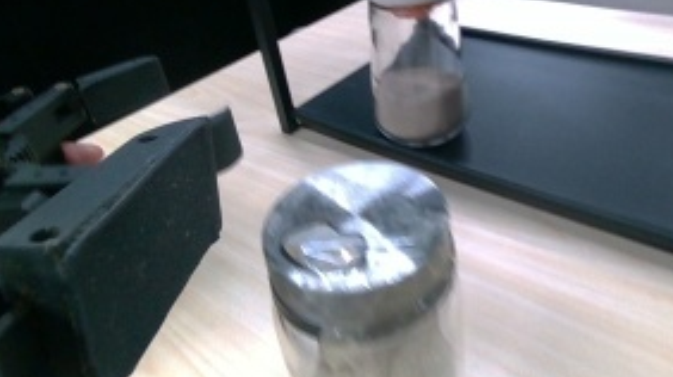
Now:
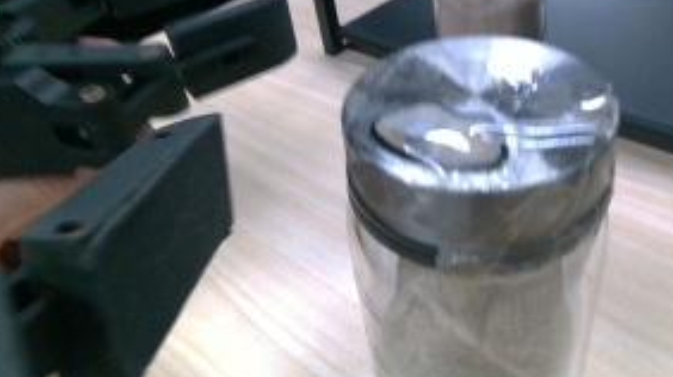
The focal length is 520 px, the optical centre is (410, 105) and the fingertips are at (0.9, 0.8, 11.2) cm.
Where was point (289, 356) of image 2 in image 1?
out of view
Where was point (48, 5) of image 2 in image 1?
[38, 121]
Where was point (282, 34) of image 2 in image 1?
[229, 142]
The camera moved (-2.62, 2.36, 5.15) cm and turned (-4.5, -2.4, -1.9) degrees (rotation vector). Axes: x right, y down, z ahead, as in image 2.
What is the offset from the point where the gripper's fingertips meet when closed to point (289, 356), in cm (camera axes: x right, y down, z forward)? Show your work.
Match in image 1: out of view, so can't triangulate
Depth: about 20.8 cm
Right of the camera = (x - centre x) * depth / focal length = (289 - 410) * 20.8 / 520 = -4.8 cm
Down from the camera = (y - centre y) * depth / focal length = (356 - 105) * 20.8 / 520 = 10.0 cm
From the fingertips = (right, down, depth) - fingertips = (-4.8, 10.0, 20.8) - (0.9, 0.8, 11.2) = (-5.7, 9.2, 9.6) cm
Between the fingers? no
